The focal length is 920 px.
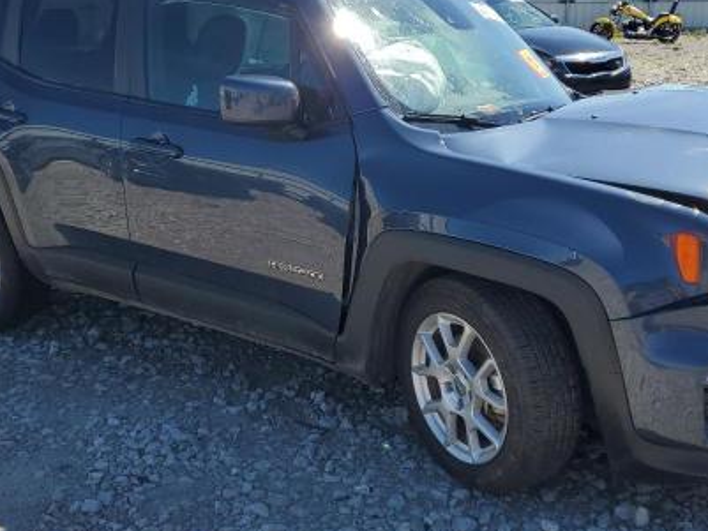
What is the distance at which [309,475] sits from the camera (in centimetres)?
372

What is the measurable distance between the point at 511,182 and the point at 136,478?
1.89m

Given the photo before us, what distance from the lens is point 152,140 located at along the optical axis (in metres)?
4.08

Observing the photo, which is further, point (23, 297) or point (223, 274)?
point (23, 297)

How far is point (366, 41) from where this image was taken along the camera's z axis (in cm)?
375

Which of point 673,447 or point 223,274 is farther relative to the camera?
point 223,274

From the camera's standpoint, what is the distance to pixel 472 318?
3294mm

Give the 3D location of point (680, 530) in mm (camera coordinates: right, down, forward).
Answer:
(1161, 939, 3319)

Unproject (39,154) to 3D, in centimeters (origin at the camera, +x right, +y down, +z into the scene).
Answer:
(-156, -55, 453)

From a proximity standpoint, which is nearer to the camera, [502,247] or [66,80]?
[502,247]

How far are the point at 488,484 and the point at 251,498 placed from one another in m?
0.90

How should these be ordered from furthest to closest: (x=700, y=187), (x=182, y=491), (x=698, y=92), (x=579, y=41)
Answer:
(x=579, y=41) > (x=698, y=92) > (x=182, y=491) > (x=700, y=187)

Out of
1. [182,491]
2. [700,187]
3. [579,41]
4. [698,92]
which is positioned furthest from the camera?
[579,41]

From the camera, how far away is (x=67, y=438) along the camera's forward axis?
13.3 ft

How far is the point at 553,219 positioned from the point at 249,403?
6.13ft

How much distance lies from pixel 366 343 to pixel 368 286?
24cm

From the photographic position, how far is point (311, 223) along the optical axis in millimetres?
3639

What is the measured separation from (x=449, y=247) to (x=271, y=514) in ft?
3.94

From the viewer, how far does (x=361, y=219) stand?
349 centimetres

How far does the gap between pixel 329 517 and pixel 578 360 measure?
3.54 ft

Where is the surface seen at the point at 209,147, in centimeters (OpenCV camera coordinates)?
(-62, -51, 390)

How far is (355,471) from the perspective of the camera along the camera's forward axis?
3729mm

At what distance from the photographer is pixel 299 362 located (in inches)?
183
